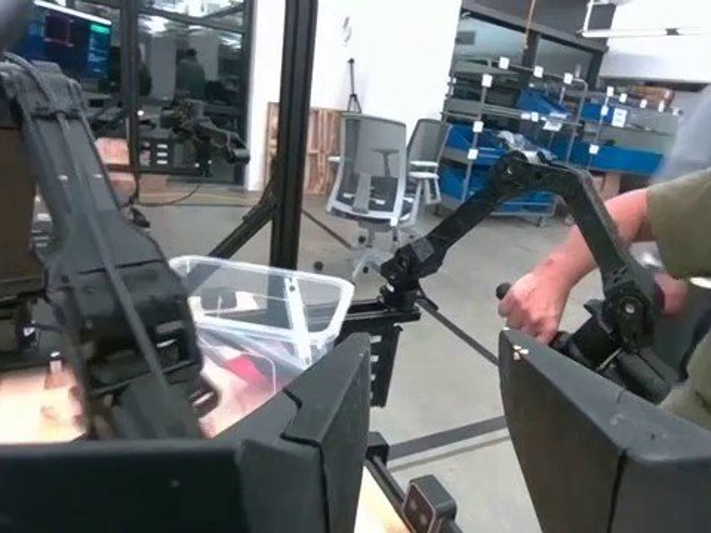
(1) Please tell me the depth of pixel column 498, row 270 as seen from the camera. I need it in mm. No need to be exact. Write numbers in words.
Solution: Three thousand nine hundred seventy millimetres
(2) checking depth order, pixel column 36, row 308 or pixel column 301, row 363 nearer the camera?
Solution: Pixel column 301, row 363
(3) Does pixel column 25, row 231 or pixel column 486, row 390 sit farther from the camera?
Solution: Pixel column 486, row 390
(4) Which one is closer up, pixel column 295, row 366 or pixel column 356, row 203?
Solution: Pixel column 295, row 366
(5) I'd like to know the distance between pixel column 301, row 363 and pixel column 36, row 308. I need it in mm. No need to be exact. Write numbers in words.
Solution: Three hundred eighty-nine millimetres
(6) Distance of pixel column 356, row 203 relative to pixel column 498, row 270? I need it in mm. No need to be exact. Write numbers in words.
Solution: One thousand five hundred fourteen millimetres
